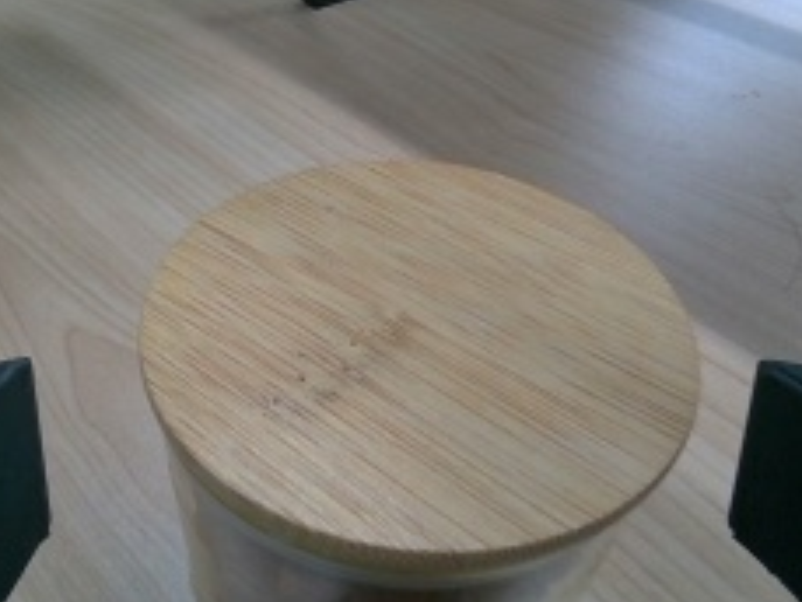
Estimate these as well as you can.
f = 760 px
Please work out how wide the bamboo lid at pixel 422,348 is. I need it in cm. 7.1cm
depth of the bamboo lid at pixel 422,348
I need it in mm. 105mm
